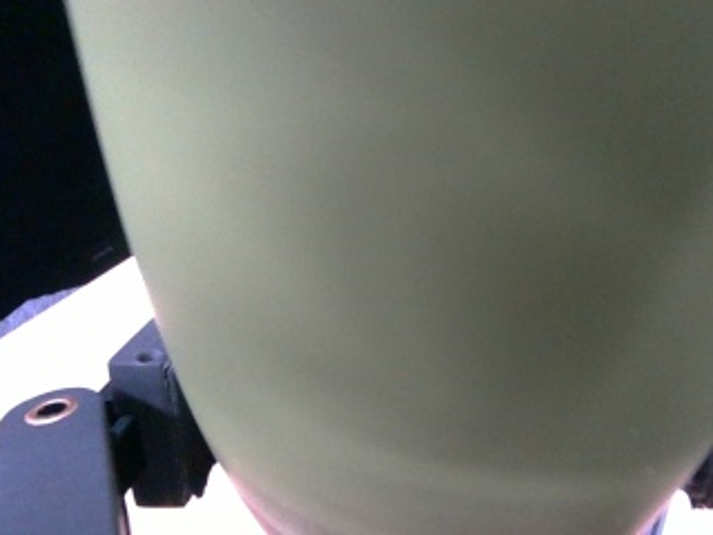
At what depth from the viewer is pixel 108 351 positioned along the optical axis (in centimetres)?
42.9

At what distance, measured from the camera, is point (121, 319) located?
457mm

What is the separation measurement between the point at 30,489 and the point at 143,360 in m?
0.022

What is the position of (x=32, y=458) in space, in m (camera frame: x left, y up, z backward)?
(0.039, -0.023, -0.060)

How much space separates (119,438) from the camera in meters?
0.070

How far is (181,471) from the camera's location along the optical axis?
0.077 m

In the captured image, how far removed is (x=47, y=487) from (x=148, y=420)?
18mm

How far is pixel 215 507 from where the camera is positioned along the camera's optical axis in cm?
31.4

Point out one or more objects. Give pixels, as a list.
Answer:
- bottle [471, 244]

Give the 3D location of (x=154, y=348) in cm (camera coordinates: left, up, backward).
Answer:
(3.1, -1.2, -7.5)

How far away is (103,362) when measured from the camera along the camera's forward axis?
1.378 ft

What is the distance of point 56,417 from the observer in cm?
6.7

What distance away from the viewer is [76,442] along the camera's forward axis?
62 mm
